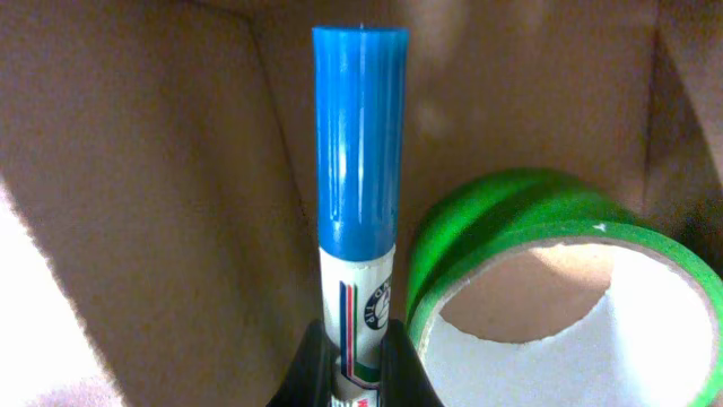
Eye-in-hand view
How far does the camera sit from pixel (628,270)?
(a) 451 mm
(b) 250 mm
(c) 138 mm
(c)
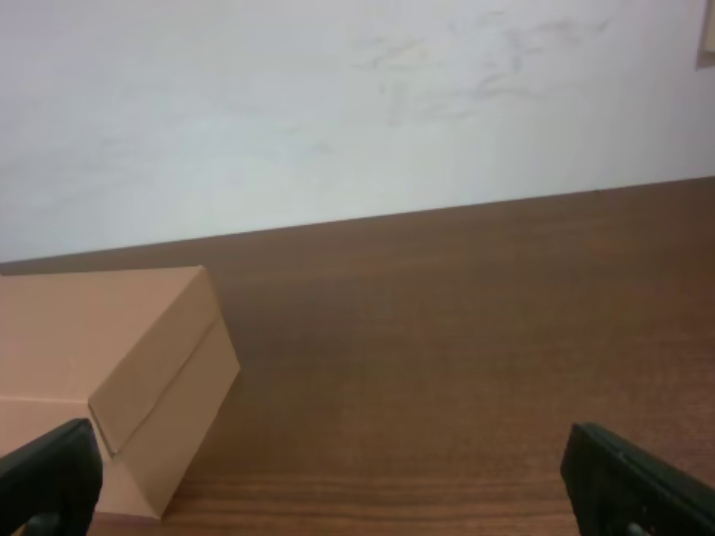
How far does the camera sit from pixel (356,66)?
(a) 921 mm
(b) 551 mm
(b)
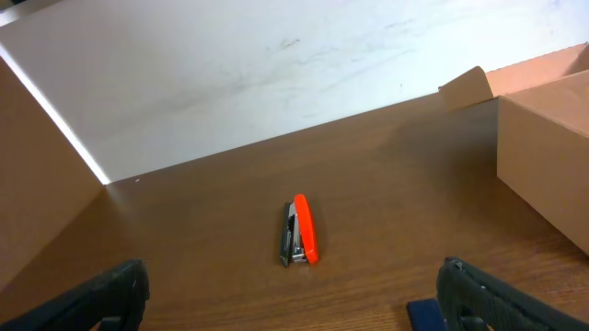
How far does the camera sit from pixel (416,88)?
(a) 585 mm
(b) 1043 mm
(a)
